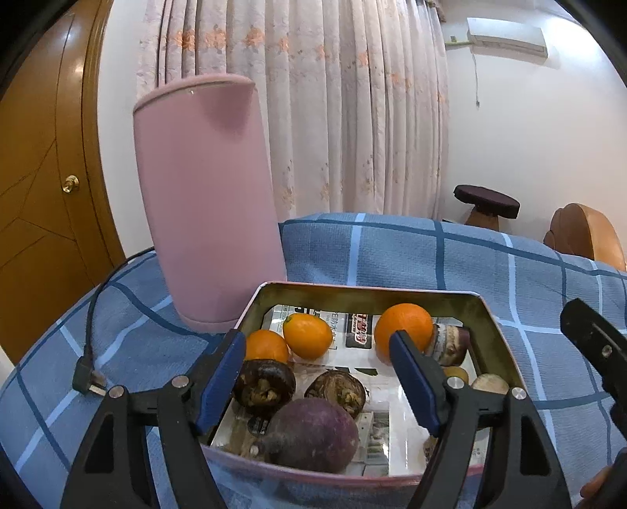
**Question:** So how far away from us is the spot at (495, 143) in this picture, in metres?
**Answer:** Estimated at 1.605 metres.

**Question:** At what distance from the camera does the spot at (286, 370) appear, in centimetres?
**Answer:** 14.3 centimetres from the camera.

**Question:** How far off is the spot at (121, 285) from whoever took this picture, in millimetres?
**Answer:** Close to 243 millimetres.

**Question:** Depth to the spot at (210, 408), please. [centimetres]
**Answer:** 6.6 centimetres from the camera.

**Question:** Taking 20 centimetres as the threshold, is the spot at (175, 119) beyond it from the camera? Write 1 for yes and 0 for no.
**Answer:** 0

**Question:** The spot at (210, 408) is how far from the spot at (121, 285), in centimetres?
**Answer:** Roughly 28.6 centimetres.

